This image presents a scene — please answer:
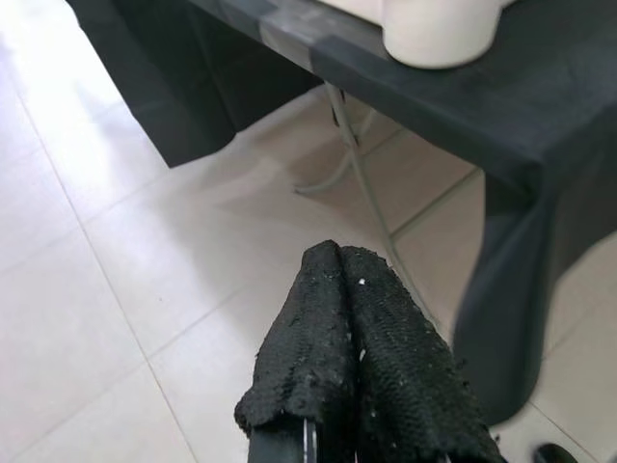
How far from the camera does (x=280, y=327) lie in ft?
0.225

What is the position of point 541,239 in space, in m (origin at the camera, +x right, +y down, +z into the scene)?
(0.121, 0.002, 0.205)

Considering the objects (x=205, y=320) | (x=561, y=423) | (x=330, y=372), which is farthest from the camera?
(x=205, y=320)

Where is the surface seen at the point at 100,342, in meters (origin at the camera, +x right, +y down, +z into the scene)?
(-0.540, 0.272, 0.996)

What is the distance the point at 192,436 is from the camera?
837mm

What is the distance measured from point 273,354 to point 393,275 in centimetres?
3.2

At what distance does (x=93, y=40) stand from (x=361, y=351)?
0.997 metres

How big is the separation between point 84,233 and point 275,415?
1358 millimetres

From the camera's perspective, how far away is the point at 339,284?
7.6cm

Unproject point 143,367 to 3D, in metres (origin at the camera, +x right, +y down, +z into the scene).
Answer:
(-0.408, 0.316, 0.943)

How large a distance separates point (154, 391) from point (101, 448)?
14.9 cm

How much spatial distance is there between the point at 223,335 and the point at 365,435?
37.38 inches

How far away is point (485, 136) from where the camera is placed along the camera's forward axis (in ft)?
0.684

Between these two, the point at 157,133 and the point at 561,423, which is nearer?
the point at 561,423

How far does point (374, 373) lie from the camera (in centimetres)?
6.0

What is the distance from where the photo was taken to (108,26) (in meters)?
0.808

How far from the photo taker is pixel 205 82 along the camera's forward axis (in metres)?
0.971

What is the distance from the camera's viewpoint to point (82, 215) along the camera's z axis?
49.47 inches

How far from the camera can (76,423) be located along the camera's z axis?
0.888m

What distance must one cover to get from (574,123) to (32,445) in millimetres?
1144

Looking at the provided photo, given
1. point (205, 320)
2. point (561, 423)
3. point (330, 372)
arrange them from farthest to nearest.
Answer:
point (205, 320)
point (561, 423)
point (330, 372)

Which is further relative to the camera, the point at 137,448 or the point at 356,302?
the point at 137,448

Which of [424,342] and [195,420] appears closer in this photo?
[424,342]
